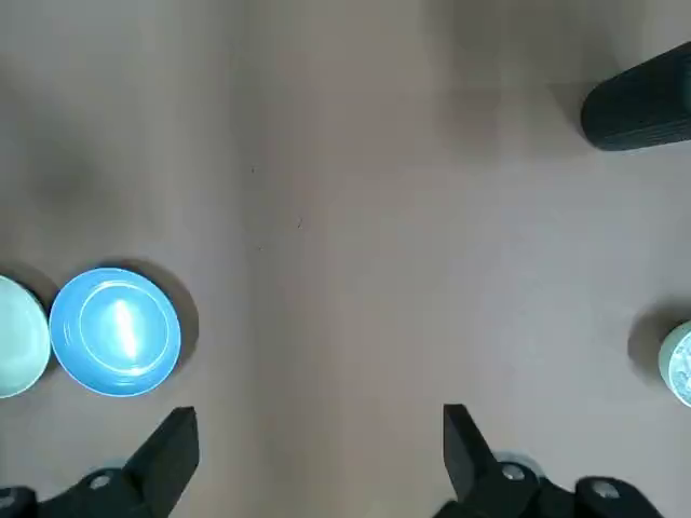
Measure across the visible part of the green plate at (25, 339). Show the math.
Real span ≈ 16.0 cm
Opposite edges: (25, 289), (25, 390)
Apparent span = 390 − 289 = 101 px
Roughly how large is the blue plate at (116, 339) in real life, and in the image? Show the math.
Real span ≈ 20.0 cm
Opposite edges: (67, 284), (163, 380)
Apparent span = √((163 − 67)² + (380 − 284)²) = 136 px
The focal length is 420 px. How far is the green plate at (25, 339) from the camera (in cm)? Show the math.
Distance from the camera = focal length × real span ÷ apparent span = 420 × 16.0 ÷ 101 = 66.5 cm
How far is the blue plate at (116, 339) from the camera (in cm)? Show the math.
Distance from the camera = focal length × real span ÷ apparent span = 420 × 20.0 ÷ 136 = 61.8 cm
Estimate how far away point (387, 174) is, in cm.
58.9
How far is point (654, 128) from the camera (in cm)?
42.8
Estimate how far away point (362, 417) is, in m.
0.647
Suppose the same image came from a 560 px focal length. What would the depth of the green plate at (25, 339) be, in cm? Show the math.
Distance from the camera = focal length × real span ÷ apparent span = 560 × 16.0 ÷ 101 = 88.7 cm
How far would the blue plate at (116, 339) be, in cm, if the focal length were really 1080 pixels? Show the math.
Distance from the camera = focal length × real span ÷ apparent span = 1080 × 20.0 ÷ 136 = 158.8 cm
